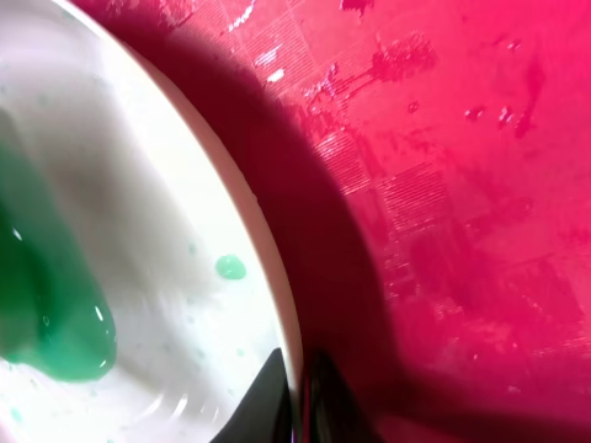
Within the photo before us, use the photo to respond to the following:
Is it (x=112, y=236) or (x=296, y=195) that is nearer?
(x=296, y=195)

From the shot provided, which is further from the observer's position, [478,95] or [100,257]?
[100,257]

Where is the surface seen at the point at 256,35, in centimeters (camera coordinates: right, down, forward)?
(-0.8, -3.7, 7.9)

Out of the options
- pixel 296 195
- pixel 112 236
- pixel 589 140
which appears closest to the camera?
pixel 589 140

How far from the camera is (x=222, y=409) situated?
108 mm

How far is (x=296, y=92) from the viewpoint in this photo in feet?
0.260

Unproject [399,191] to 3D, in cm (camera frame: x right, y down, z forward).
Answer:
(2.0, -0.6, 7.6)

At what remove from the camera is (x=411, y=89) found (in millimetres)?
70

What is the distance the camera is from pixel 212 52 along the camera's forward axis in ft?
0.278

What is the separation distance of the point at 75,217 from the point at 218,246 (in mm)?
50

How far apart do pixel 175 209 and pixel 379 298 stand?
51 mm

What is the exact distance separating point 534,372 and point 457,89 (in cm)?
5.5

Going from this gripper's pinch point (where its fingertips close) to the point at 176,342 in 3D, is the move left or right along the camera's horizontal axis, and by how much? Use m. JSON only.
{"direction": "left", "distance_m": 0.034}

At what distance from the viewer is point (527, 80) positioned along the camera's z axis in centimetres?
6.3

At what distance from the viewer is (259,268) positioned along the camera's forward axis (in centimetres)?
8.7

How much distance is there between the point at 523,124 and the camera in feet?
0.213

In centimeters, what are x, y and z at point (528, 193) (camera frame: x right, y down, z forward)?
(4.0, -0.5, 6.7)

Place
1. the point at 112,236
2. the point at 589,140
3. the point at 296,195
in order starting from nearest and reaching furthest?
the point at 589,140, the point at 296,195, the point at 112,236

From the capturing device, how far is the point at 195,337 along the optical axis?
0.344ft

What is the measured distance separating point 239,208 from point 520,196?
0.177 ft

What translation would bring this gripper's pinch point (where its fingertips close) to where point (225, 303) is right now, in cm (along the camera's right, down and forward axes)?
(-1.8, -1.5, 0.2)

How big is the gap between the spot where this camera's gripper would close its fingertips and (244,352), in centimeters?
1.5

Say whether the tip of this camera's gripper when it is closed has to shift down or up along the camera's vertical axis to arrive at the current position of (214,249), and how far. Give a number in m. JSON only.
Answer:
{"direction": "up", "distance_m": 0.028}

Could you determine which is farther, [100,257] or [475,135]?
[100,257]

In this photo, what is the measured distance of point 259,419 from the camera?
62 mm

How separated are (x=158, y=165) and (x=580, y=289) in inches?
3.52

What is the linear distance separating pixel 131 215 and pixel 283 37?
2.32 inches
